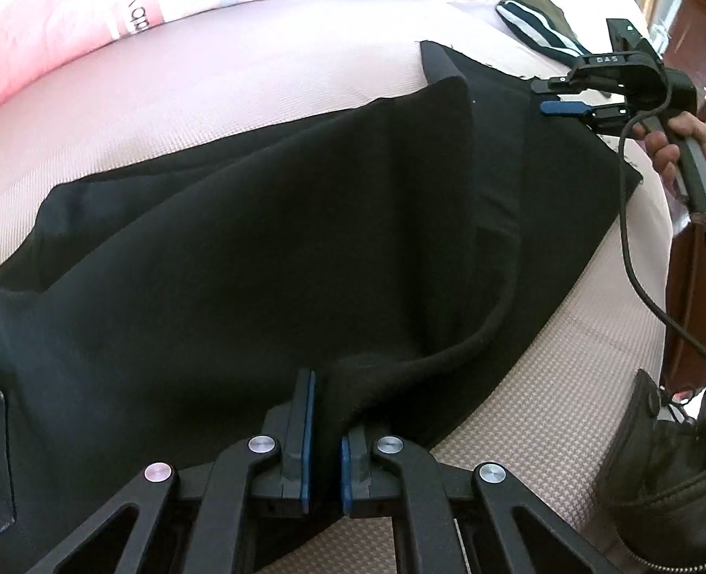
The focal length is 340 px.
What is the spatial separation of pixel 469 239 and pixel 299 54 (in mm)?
262

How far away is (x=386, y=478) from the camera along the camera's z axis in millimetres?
68

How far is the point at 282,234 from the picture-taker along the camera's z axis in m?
0.15

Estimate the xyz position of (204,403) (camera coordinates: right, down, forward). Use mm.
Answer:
(-56, 45, 114)

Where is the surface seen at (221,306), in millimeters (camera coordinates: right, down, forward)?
(-53, 8, 128)

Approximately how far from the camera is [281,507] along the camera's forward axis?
5.9 cm

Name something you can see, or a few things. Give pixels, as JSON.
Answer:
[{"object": "dark leather sleeve", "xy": [691, 477]}, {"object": "striped dark garment", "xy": [533, 22]}]

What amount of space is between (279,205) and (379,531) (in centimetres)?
15.0

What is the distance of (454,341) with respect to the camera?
0.482ft

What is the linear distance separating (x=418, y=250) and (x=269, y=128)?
0.13 metres

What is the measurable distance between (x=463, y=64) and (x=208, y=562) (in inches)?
16.89

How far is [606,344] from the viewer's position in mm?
170

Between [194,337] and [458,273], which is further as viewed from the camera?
[458,273]

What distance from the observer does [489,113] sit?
25.7 centimetres

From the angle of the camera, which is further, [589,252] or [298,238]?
[589,252]

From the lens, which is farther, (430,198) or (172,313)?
(430,198)

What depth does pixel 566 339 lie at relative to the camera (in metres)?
0.17

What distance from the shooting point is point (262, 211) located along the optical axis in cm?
14.5
